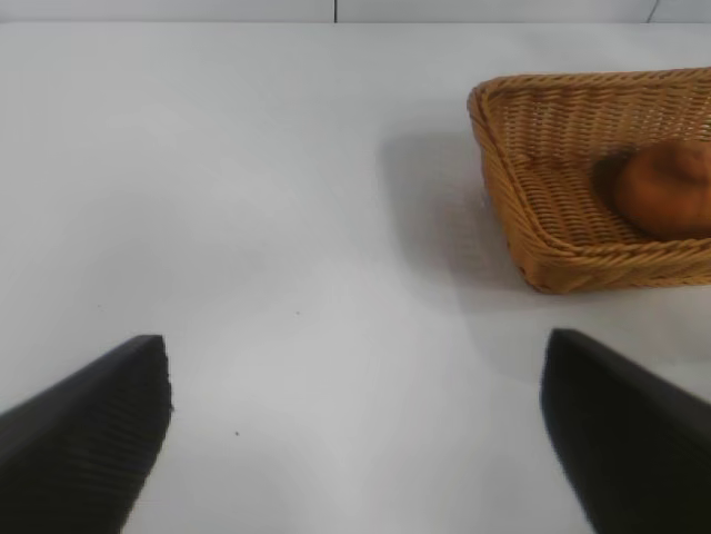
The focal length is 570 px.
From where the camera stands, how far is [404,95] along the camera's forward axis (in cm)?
59.3

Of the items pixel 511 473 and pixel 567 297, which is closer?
pixel 511 473

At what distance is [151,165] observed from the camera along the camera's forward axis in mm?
508

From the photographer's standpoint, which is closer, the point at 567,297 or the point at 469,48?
the point at 567,297

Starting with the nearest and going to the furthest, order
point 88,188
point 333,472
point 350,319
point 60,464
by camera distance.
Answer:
point 60,464 < point 333,472 < point 350,319 < point 88,188

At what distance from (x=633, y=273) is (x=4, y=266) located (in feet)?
1.49

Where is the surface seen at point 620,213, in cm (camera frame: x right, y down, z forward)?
(21.8, -3.3, 48.8)

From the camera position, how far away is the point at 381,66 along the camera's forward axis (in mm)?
623

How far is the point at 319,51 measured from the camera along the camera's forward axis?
0.63m

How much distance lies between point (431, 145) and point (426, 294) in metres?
0.17

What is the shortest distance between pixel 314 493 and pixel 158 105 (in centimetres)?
39.9

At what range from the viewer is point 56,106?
551 mm

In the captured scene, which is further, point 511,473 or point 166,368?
point 511,473

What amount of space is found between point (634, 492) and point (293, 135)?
495 millimetres

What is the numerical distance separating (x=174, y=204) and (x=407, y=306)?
213mm

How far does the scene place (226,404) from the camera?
0.37 m

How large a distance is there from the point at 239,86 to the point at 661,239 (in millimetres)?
417

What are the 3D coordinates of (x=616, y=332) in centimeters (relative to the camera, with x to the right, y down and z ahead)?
(18.7, 5.9, 42.5)

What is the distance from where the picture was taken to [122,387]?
0.10 meters

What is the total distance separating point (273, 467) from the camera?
349 mm

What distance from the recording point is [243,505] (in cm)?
33.5

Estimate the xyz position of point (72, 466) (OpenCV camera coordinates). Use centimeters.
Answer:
(-4.0, 3.0, 8.0)

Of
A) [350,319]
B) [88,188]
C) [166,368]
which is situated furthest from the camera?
[88,188]
